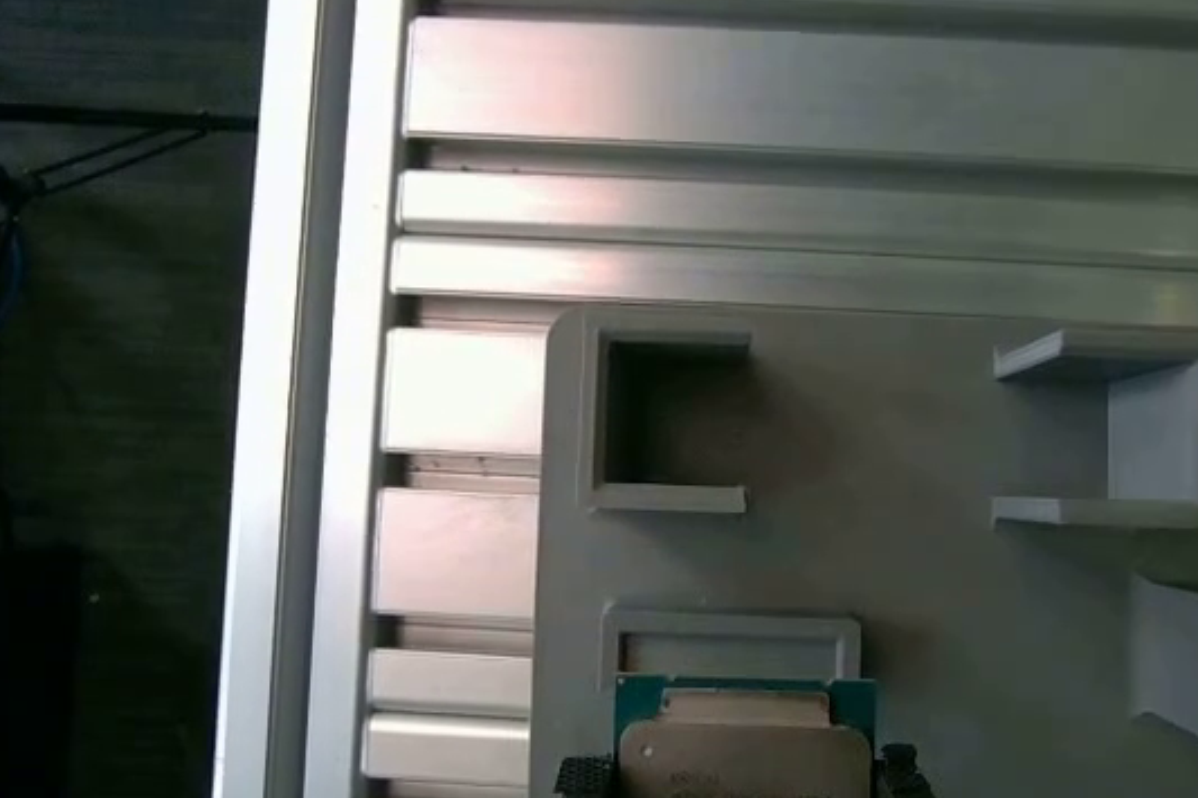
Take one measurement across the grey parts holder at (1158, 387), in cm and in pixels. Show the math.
Physical span ≈ 3.8 cm
Edges: (1108, 331), (1108, 524)
Apparent span = 524 − 331 = 193 px
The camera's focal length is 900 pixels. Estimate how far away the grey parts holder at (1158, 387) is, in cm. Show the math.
Distance = focal length × physical span / apparent span = 900 × 3.8 / 193 = 17.7 cm
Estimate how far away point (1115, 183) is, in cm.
22.3
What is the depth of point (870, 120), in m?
0.223
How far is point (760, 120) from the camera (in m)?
0.224
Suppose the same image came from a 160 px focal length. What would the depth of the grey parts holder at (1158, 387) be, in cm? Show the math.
Distance = focal length × physical span / apparent span = 160 × 3.8 / 193 = 3.2 cm
